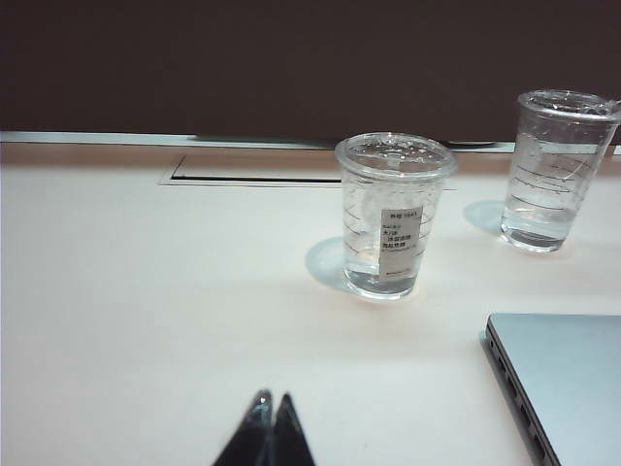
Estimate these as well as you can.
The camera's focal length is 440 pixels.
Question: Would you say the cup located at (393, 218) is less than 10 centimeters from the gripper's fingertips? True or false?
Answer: False

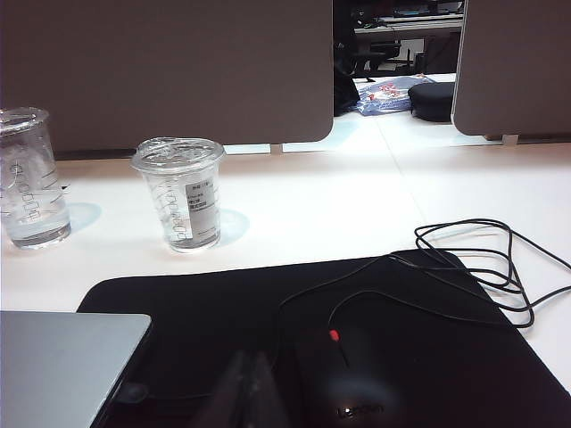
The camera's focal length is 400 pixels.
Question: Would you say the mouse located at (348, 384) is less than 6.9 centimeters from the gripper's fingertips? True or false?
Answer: False

